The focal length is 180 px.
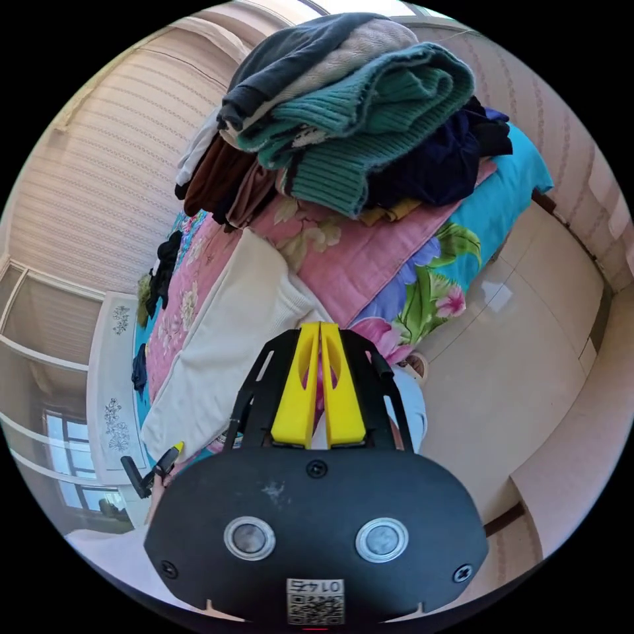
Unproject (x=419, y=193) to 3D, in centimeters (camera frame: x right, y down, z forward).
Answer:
(10.4, -13.2, 14.3)

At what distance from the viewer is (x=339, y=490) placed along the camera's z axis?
3.8 centimetres

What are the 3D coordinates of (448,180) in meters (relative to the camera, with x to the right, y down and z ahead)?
(0.137, -0.149, 0.128)

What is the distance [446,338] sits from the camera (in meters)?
0.475

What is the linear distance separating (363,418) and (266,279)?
0.762ft

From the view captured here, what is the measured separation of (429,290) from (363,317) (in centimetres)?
8.1

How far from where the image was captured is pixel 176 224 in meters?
1.013

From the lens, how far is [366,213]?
0.190 meters

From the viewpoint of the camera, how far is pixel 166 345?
0.565 metres

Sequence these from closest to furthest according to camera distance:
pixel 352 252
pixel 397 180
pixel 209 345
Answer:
pixel 397 180 < pixel 352 252 < pixel 209 345

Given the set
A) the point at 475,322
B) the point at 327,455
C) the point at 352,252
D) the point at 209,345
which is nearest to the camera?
the point at 327,455

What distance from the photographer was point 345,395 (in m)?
0.072

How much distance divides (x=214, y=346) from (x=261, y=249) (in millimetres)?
198

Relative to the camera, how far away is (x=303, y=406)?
6.8 cm

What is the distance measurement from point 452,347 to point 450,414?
7.87 inches

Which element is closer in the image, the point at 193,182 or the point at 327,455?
the point at 327,455

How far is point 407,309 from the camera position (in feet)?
0.648

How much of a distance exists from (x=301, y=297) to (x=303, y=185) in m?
0.121

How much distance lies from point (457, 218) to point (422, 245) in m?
0.059

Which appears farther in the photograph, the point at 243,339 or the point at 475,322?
the point at 475,322

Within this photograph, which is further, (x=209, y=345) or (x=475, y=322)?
(x=475, y=322)

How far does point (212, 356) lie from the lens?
1.042ft

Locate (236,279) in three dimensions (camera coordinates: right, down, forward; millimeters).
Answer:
(-137, -75, 292)
